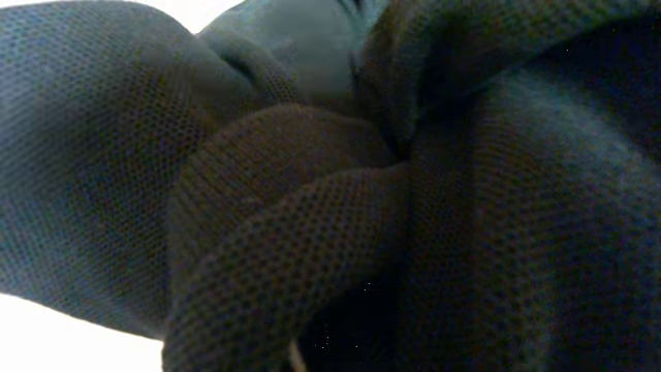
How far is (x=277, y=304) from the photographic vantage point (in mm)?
49

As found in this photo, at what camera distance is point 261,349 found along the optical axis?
1.84 inches

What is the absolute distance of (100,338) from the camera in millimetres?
274

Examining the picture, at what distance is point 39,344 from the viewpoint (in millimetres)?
271

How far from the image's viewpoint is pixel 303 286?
0.167 ft

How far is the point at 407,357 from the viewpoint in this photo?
0.055 metres

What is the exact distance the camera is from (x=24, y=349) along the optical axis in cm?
27.1

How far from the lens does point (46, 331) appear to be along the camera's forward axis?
0.884 ft
